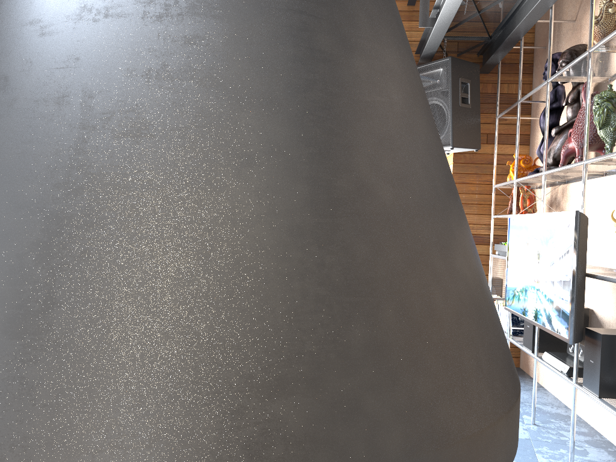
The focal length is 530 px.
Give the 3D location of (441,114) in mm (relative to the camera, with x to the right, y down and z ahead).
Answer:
(1037, -893, 4131)

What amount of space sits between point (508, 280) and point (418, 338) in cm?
316

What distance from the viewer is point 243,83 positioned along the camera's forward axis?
2.08 ft

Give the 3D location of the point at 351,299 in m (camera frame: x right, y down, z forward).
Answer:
(0.05, 0.08, 0.60)

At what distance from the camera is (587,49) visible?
3.10 meters

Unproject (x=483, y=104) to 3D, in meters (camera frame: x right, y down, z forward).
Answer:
(1.55, -1.10, 4.70)

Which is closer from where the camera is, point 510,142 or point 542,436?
point 542,436

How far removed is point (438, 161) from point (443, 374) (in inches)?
13.2

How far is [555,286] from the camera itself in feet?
9.00

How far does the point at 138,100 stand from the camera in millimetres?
605

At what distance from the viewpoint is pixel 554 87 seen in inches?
145

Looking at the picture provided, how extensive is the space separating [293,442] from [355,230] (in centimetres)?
25

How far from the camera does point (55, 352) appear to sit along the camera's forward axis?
51 cm

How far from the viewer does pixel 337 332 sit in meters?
0.57

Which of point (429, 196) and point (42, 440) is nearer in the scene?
point (42, 440)

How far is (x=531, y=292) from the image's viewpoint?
122 inches

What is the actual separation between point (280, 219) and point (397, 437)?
27cm

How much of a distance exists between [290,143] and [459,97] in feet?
12.4

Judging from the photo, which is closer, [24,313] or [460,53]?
[24,313]

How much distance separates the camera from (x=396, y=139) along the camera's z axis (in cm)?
73

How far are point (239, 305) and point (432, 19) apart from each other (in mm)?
3731

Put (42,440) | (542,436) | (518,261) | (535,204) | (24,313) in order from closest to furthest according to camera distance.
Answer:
(42,440)
(24,313)
(542,436)
(518,261)
(535,204)

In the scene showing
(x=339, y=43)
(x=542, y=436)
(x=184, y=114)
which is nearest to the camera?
(x=184, y=114)
